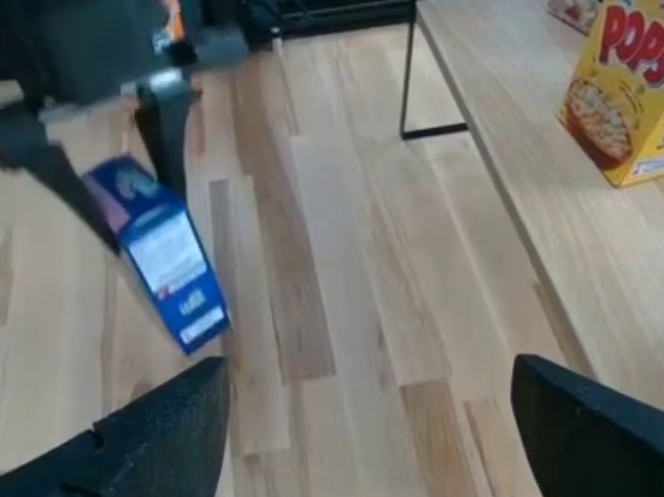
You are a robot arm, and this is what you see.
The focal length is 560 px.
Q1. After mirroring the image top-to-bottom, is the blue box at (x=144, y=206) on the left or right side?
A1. left

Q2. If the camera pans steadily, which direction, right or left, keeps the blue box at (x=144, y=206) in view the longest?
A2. left

